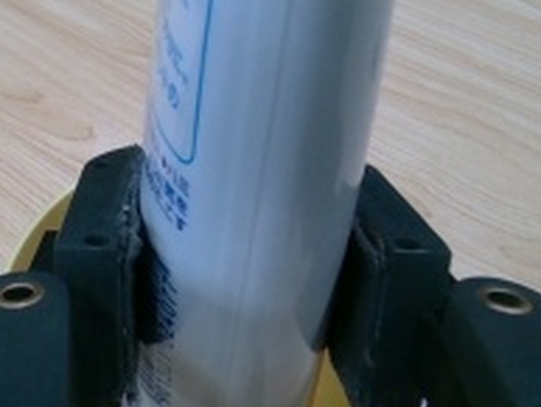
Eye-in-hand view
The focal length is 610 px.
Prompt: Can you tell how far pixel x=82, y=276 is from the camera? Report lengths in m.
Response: 0.073 m

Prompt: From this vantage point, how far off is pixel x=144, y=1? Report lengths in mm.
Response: 356 mm

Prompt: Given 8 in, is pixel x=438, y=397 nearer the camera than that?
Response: yep

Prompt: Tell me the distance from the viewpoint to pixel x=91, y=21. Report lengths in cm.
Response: 34.4 cm

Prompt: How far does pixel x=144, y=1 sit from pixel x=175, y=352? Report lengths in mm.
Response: 315 mm

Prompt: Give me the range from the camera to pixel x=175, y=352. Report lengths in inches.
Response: 3.2 in

